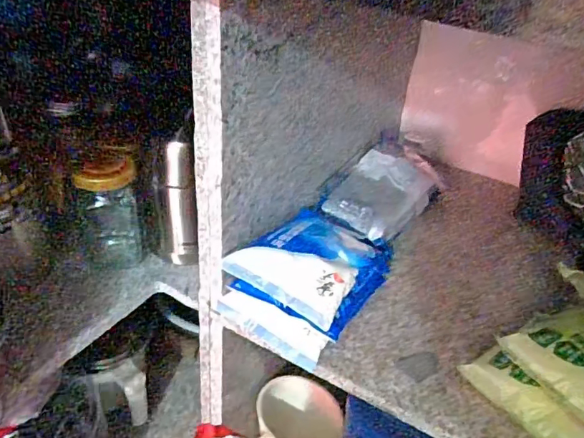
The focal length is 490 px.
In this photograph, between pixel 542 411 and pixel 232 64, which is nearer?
pixel 232 64

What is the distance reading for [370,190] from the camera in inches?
25.55

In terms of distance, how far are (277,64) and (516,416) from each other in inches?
15.12

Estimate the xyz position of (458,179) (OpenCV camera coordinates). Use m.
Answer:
(0.257, -0.060, 0.758)

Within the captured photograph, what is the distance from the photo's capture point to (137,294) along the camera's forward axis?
543mm

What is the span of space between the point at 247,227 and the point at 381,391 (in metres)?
0.21

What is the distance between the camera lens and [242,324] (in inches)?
19.85

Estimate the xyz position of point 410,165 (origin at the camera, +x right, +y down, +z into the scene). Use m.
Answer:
(0.170, -0.077, 0.708)

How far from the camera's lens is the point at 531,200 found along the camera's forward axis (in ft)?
2.21

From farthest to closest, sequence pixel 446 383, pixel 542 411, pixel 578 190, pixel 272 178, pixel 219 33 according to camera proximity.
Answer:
1. pixel 578 190
2. pixel 272 178
3. pixel 446 383
4. pixel 542 411
5. pixel 219 33

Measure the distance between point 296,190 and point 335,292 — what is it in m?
0.16

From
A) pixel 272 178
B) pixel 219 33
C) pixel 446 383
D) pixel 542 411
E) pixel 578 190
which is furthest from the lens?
pixel 578 190

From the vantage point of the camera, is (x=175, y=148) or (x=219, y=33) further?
(x=175, y=148)

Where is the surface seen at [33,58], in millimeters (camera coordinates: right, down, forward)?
(-273, -170, 521)

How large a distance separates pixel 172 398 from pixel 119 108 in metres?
0.50

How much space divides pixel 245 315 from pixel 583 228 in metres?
0.44

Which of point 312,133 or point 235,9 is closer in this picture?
point 235,9

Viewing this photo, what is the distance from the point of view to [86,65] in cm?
55.7

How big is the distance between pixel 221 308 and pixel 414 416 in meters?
0.21

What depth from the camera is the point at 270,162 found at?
0.51m

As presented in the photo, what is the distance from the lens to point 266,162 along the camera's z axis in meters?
0.50

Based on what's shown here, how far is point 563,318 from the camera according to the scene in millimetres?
476

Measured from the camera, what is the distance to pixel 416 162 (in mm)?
717
